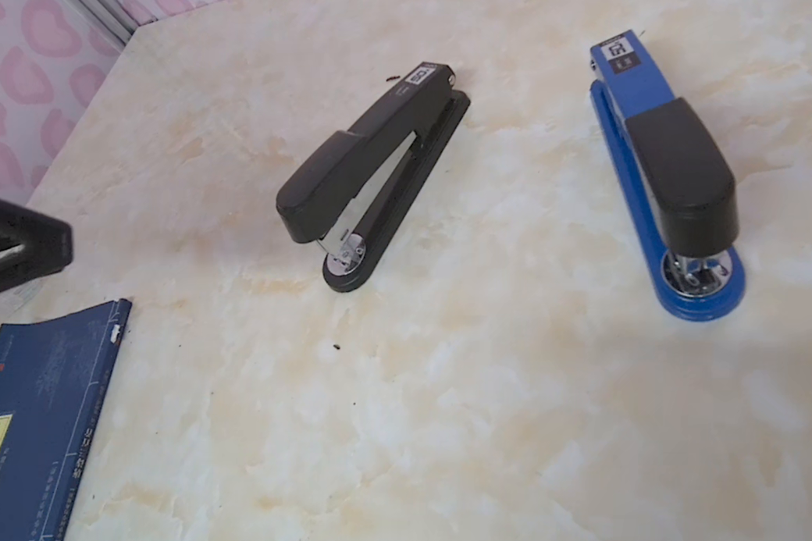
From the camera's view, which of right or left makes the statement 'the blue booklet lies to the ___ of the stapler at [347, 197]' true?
left

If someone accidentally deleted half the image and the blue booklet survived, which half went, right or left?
right

